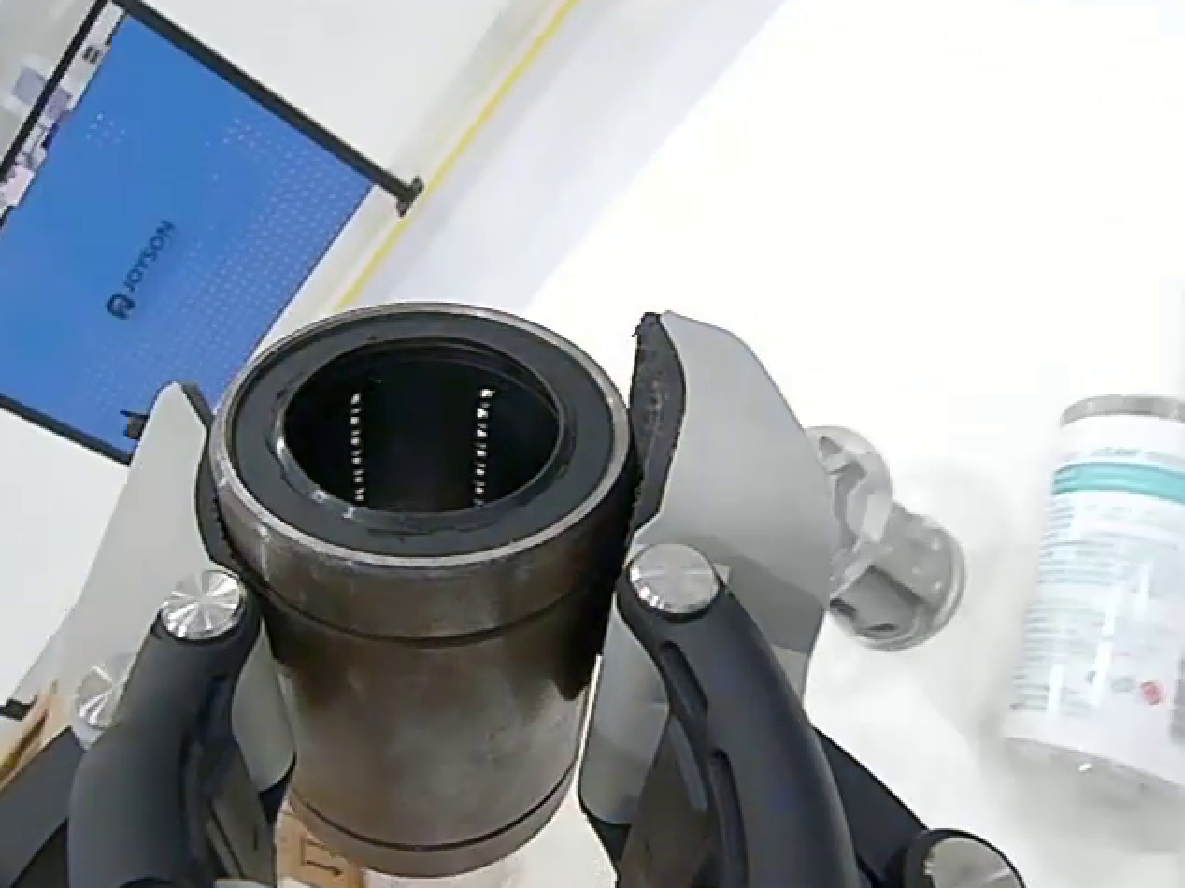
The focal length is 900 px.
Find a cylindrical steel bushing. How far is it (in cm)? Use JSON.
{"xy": [421, 569], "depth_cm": 8.9}
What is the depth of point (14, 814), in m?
0.08
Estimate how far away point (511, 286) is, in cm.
220.5
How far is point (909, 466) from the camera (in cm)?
29.7
